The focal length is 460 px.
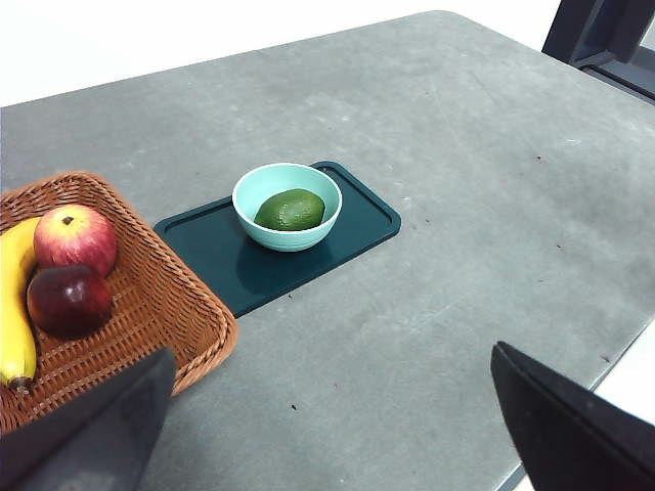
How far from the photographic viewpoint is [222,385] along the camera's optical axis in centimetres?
41.3

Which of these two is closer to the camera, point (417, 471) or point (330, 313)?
point (417, 471)

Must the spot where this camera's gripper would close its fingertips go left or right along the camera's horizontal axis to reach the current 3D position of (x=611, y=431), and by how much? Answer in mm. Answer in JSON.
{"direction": "right", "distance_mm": 46}

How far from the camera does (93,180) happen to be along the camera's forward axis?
0.486 meters

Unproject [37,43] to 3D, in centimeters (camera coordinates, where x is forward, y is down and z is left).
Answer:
(64.3, -28.1, 41.2)

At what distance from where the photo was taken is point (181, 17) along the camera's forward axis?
754 millimetres

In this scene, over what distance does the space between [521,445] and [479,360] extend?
1.211ft

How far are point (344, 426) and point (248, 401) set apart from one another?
86mm

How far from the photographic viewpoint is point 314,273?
510 millimetres

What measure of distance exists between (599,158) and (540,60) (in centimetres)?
34.3

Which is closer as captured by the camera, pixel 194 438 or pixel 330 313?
pixel 194 438

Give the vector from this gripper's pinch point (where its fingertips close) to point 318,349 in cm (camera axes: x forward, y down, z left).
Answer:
(32.4, 7.0, 1.7)

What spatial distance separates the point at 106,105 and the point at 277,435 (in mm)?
564

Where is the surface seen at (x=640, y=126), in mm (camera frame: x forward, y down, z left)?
(822, -211, -537)

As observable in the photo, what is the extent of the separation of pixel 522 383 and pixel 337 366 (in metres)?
0.346

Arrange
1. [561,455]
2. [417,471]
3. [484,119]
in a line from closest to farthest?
[561,455]
[417,471]
[484,119]

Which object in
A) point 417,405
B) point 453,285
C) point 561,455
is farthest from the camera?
point 453,285

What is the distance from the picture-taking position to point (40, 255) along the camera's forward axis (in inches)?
16.42

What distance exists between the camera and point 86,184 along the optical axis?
1.603ft

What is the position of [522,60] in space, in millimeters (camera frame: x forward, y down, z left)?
(964, -382, -386)

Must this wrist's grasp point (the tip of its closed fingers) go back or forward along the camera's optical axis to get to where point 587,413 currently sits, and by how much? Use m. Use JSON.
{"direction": "back", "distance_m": 0.039}

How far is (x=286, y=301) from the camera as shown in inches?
19.03

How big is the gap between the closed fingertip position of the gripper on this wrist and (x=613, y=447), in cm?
6.5

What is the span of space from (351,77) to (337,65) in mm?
45

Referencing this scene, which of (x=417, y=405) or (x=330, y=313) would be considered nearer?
(x=417, y=405)

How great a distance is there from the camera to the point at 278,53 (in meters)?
0.877

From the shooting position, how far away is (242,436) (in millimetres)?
384
